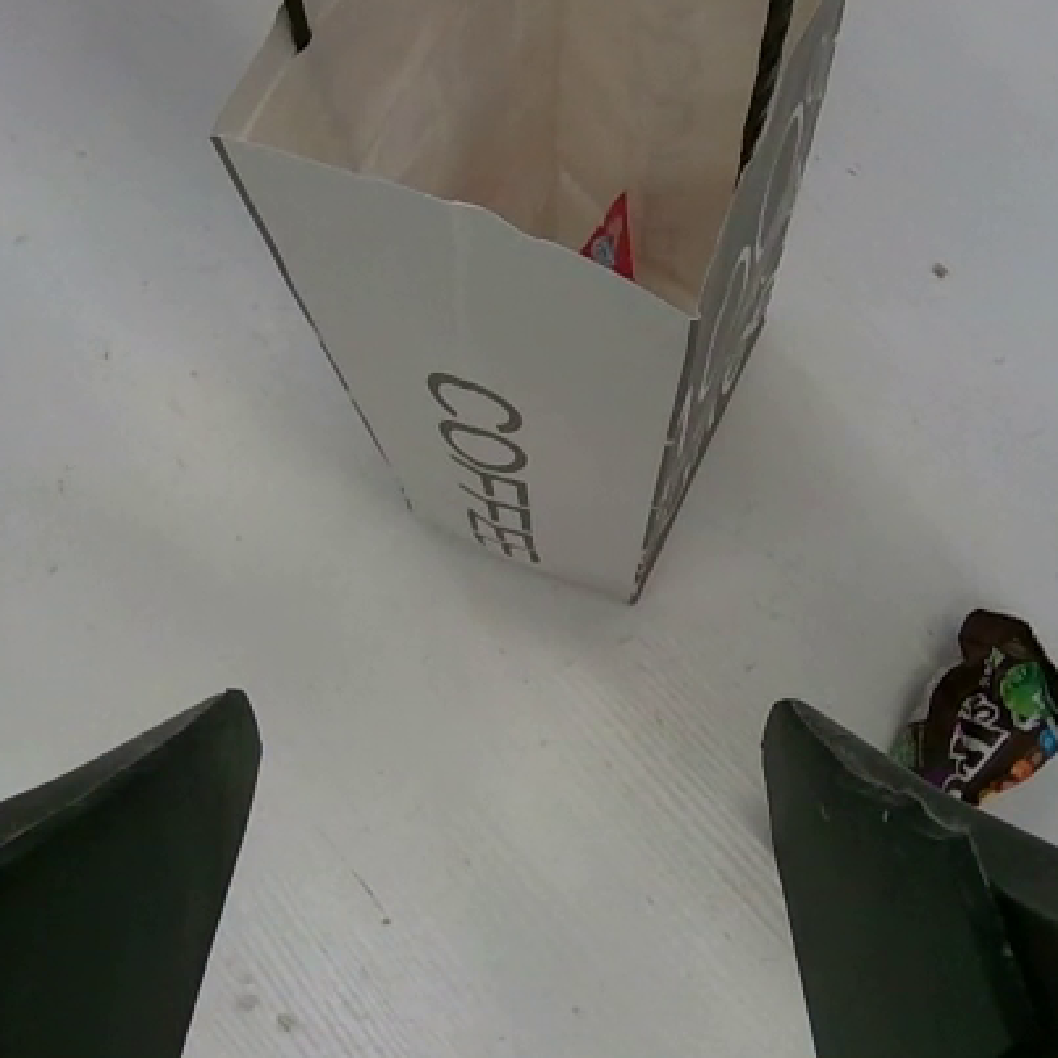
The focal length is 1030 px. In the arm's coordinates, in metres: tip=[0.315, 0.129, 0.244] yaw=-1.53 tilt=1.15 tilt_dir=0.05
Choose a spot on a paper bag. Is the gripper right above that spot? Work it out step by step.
Paper bag: pixel (437, 122)
Spot straight below the gripper: (537, 818)
Error right in the picture: about -0.024 m
Error up in the picture: about 0.161 m
Picture right, in the arm's axes = (cos(yaw), sin(yaw)) = (cos(-1.53), sin(-1.53)) = (0.041, -0.999)
Picture up, in the arm's axes = (-sin(yaw), cos(yaw)) = (0.999, 0.041)
Move = error right * picture right + error up * picture up = -0.024 * (0.041, -0.999) + 0.161 * (0.999, 0.041) = (0.160, 0.031) m
New position = tip + move = (0.315, 0.129) + (0.160, 0.031) = (0.475, 0.160) m
Length of the move = sqrt(0.160^2 + 0.031^2) = 0.163 m
Lined up (within 0.02 m)? 0.163 >= 0.02, so no
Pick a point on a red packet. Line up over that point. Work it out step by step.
Red packet: pixel (613, 240)
Spot straight below the gripper: (537, 818)
Error right in the picture: about 0.023 m
Error up in the picture: about 0.176 m
Picture right, in the arm's axes = (cos(yaw), sin(yaw)) = (cos(-1.53), sin(-1.53)) = (0.041, -0.999)
Picture up, in the arm's axes = (-sin(yaw), cos(yaw)) = (0.999, 0.041)
Move = error right * picture right + error up * picture up = 0.023 * (0.041, -0.999) + 0.176 * (0.999, 0.041) = (0.177, -0.016) m
New position = tip + move = (0.315, 0.129) + (0.177, -0.016) = (0.492, 0.113) m
Length of the move = sqrt(0.177^2 + (-0.016)^2) = 0.178 m
Lined up before moving (within 0.02 m)? 0.178 >= 0.02, so no
